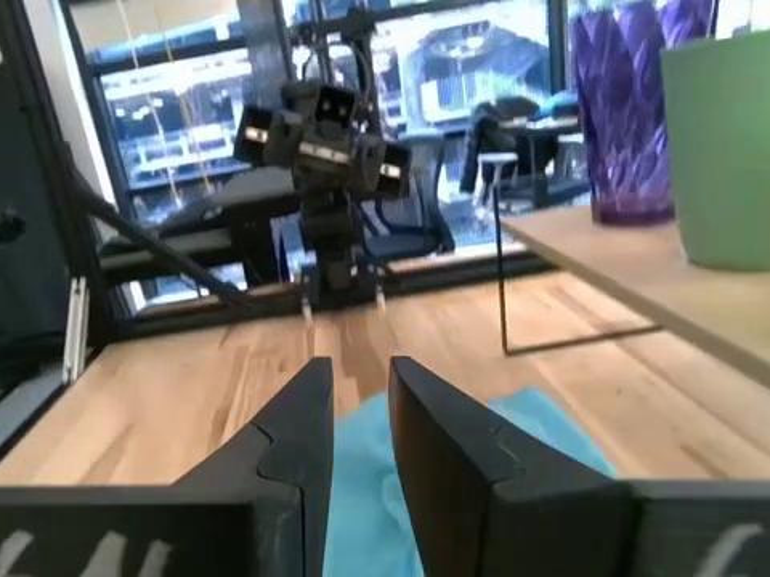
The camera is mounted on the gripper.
Operator: Does the TCP fall short of the green cup located at (745, 79) after 40 cm along its heading? Reply YES or NO.
Robot: NO
Operator: Looking at the image, is the green cup located at (745, 79) situated on the gripper's left or right?
Robot: Right, as far as I can tell.
Operator: up or down in the cam view to aim at the green cup located at (745, 79)
Robot: I'd say up.
Operator: Left/right offset of the light blue cloth located at (369, 539) with respect to the end effector (cm)?
Robot: Estimate: 2.2 cm to the right.
